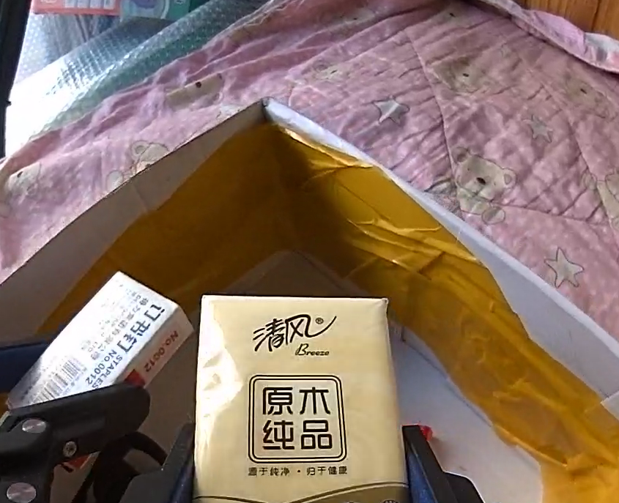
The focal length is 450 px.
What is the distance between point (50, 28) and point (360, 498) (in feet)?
2.620

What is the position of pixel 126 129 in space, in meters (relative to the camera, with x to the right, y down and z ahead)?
(-0.170, -0.120, 0.392)

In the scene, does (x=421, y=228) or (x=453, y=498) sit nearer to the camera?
(x=453, y=498)

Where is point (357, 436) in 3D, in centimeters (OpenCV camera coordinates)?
(1.1, 4.2, 9.7)

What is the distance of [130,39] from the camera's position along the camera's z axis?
51.9 centimetres

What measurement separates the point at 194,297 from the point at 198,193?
70 mm

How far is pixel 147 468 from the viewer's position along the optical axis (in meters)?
0.193

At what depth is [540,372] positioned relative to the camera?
156 millimetres

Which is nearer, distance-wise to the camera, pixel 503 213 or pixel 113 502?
pixel 113 502

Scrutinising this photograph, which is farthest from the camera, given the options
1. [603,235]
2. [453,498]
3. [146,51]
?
[146,51]

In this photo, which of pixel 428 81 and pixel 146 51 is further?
pixel 146 51

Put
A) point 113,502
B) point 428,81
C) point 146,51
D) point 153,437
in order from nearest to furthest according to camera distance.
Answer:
point 113,502 → point 153,437 → point 428,81 → point 146,51

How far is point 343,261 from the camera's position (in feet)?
0.794

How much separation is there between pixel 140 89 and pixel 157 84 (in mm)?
19

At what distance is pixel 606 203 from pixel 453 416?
210 mm

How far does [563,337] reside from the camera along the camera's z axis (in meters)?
0.136

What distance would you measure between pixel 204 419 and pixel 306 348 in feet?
0.102

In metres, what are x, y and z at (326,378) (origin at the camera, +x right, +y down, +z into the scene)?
(0.004, 0.031, 0.107)

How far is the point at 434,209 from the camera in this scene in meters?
0.155

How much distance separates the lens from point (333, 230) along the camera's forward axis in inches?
8.95

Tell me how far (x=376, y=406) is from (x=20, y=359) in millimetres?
127

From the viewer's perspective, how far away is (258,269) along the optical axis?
27.4cm

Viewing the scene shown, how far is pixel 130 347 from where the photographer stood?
14.1 centimetres
